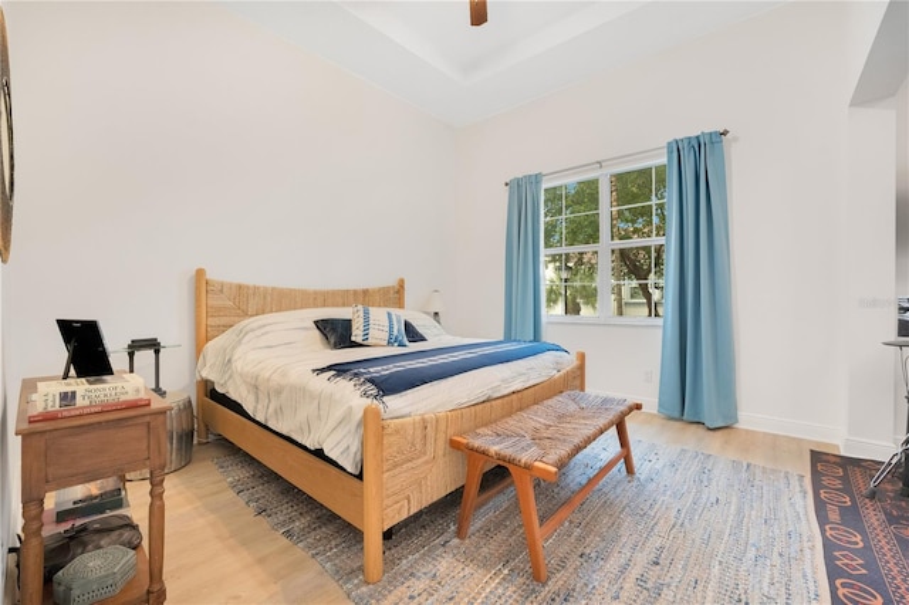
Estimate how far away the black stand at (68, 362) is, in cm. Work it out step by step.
Endpoints: (72, 340), (65, 379)
Real size ≈ 13.5 cm
Size in the image = √((72 − 65)² + (379 − 340)²) = 40 px
Focal length ≈ 400 px
Distance = focal length × real size ÷ size in the image = 400 × 13.5 ÷ 40 = 135.0 cm
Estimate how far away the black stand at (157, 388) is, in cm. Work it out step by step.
Endpoints: (157, 338), (157, 394)
Real size ≈ 33.0 cm
Size in the image = 394 − 338 = 56 px
Distance = focal length × real size ÷ size in the image = 400 × 33.0 ÷ 56 = 235.7 cm
